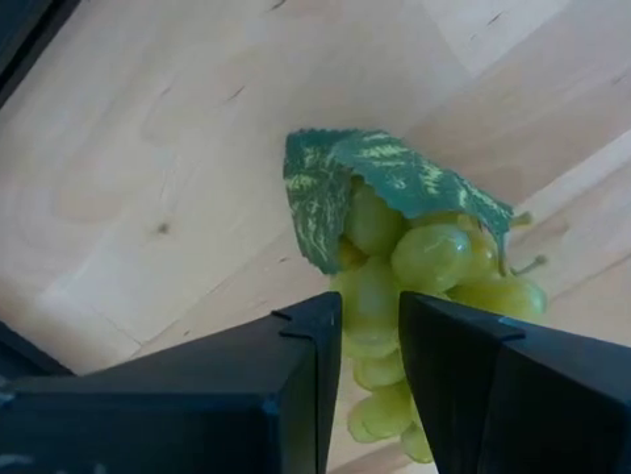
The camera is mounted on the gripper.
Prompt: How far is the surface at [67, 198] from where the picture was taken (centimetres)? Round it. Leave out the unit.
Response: 17

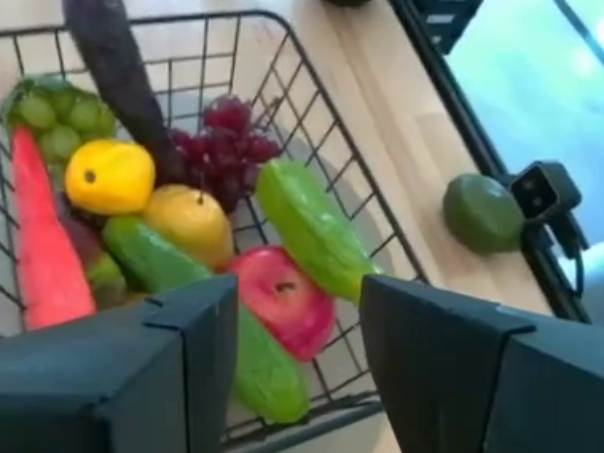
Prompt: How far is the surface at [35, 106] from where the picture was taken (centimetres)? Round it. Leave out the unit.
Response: 31

